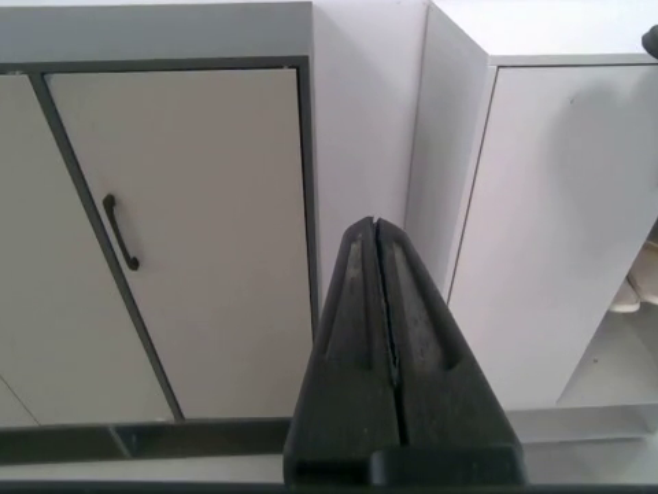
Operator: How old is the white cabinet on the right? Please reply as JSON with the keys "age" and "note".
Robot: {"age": null, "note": "The cabinet's age can't be told from the photo."}
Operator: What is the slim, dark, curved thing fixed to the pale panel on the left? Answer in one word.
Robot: Handle
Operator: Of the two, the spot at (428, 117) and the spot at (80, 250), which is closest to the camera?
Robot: The spot at (80, 250) is in front.
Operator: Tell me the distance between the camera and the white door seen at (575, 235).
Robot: About 51.8 cm.
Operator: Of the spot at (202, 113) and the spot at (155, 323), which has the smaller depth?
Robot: Looks like the spot at (202, 113).
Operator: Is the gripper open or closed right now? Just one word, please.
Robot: Closed
